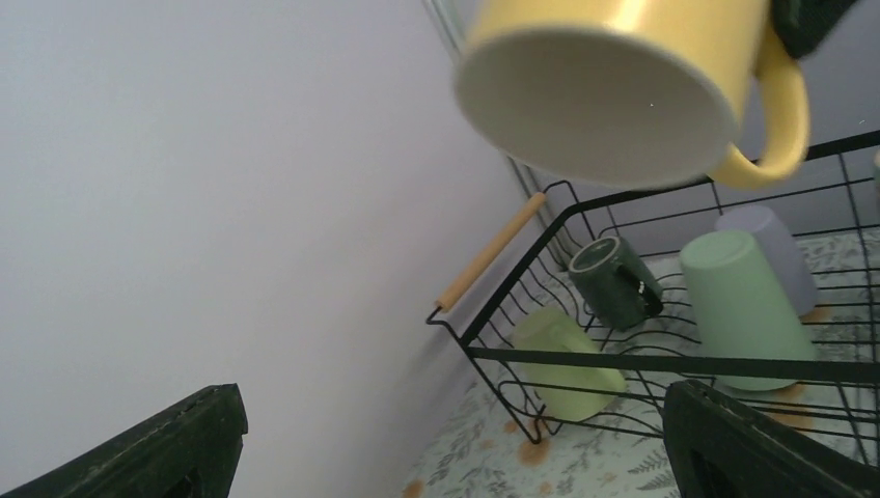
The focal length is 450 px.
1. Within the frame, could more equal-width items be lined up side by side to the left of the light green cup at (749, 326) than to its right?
yes
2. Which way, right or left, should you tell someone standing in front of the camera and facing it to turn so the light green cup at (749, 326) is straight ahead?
left
